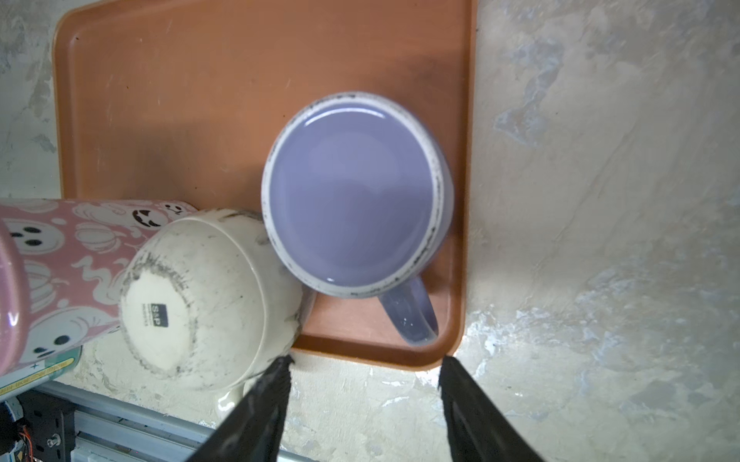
**I want the depth gap: how far behind the point at (537, 61) is the point at (308, 68) (meters)? Answer in JSON.**
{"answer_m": 0.035}

**Please tell me whether the point at (646, 354) or the point at (444, 216) is farther from the camera. Answer in JSON.**
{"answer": "point at (646, 354)"}

**Could you estimate how far the point at (402, 357) is from the camera (meters)? Answer in JSON.**
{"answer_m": 0.181}

